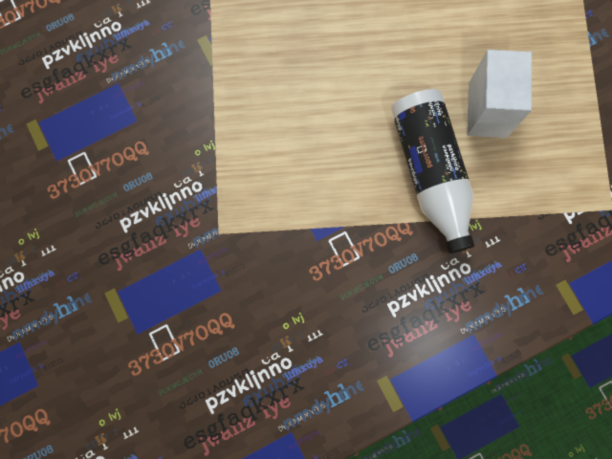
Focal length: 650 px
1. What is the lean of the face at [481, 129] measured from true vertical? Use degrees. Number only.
0
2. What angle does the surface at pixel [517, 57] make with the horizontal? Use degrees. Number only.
0
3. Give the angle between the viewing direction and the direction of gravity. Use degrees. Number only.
10
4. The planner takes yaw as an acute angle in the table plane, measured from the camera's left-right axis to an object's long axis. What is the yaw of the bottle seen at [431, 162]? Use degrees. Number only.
75
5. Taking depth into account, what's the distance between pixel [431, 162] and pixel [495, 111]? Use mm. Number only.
88
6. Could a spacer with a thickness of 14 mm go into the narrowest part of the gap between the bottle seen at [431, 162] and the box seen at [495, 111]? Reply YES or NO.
YES
